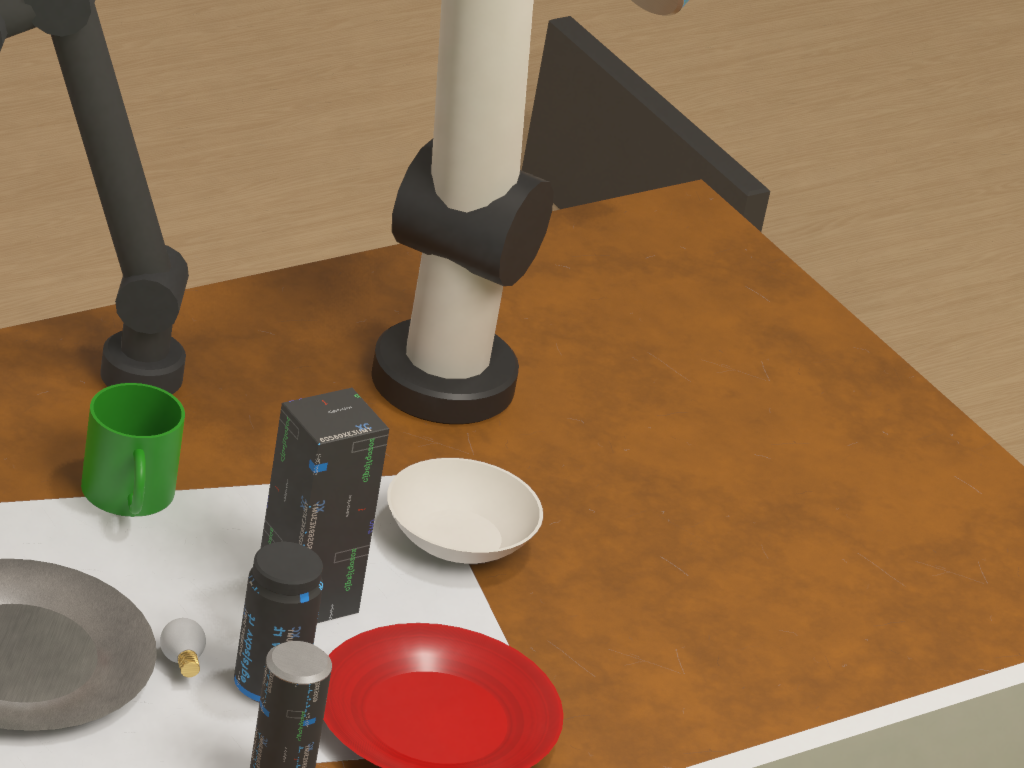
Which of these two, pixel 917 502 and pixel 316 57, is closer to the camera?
pixel 917 502

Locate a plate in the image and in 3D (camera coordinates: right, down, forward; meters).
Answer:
(440,699), at (-0.061, 0.268, 3.267)

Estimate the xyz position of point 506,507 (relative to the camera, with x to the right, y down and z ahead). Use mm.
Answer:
(-5, 112, 3490)

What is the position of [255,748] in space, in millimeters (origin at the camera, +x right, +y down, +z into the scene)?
(-208, 295, 3114)

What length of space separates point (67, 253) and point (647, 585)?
66.46 inches

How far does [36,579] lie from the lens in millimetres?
3305

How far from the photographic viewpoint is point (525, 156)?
5269mm

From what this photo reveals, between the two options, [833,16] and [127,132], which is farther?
[833,16]

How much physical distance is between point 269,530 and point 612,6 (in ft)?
8.332

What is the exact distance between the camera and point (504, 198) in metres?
3.502

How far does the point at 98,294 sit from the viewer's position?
4.886 m

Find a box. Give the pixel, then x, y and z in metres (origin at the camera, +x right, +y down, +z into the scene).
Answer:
[328, 489], at (-0.155, 0.089, 3.246)

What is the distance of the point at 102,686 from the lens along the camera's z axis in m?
3.203

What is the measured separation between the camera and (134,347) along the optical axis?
11.660 feet

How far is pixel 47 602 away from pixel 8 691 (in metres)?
0.124

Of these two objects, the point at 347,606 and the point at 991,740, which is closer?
the point at 991,740

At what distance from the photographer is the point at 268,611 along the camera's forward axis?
10.408 ft

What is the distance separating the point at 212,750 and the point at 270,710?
4.54 inches

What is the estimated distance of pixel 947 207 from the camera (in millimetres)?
5396
